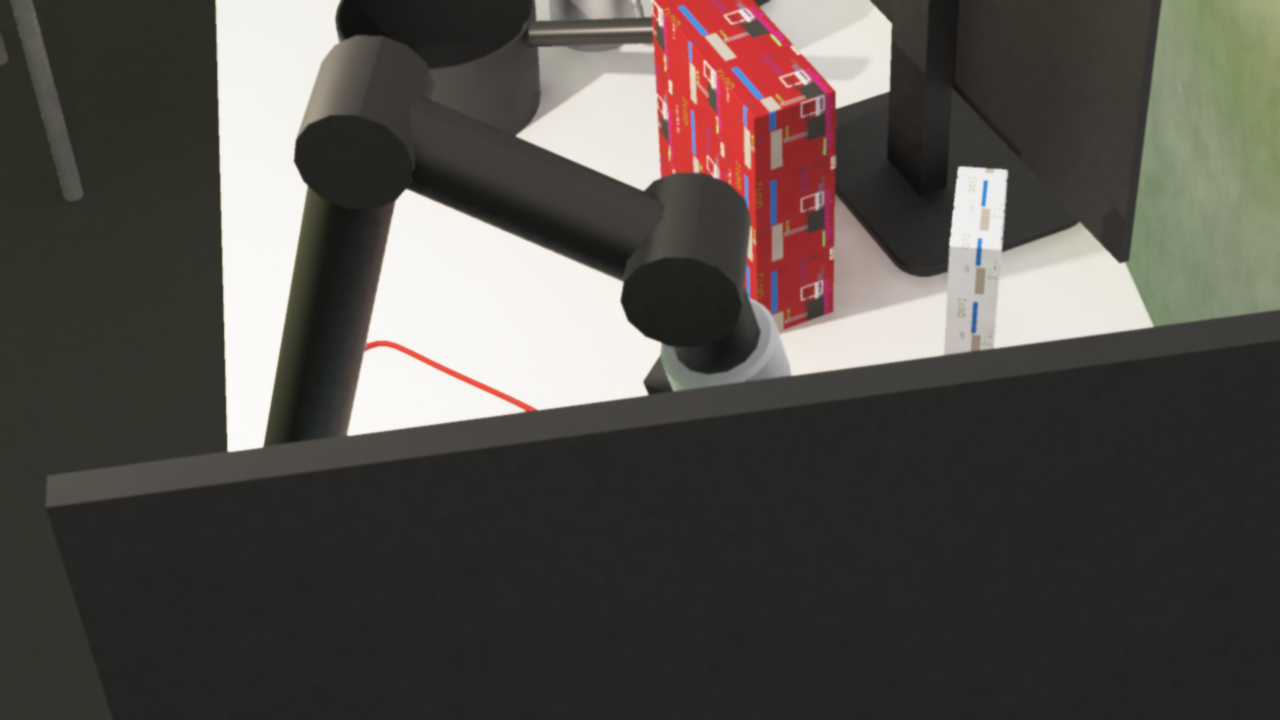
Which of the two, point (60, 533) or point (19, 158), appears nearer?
point (60, 533)

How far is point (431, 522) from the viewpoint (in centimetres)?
110.3

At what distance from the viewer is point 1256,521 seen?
1188 millimetres

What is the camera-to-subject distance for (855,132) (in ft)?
6.574

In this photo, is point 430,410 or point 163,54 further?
point 163,54

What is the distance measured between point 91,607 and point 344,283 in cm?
29.1

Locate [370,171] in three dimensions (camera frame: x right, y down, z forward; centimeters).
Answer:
(-14.3, -10.0, 126.3)

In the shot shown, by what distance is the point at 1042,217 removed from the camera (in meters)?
1.913

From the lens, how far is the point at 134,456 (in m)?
3.049

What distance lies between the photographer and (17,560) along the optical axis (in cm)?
292.7

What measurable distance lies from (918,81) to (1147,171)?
0.590m

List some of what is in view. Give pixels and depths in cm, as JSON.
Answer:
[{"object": "monitor", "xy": [1029, 94], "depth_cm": 176.3}]

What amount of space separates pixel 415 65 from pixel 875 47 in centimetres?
89.0

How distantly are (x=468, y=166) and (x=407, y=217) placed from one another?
714mm

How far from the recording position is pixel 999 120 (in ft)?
5.978

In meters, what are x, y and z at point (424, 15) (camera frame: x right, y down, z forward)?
(-0.191, -0.305, 2.111)

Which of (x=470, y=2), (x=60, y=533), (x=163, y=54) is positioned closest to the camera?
(x=60, y=533)

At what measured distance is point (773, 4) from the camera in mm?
2161
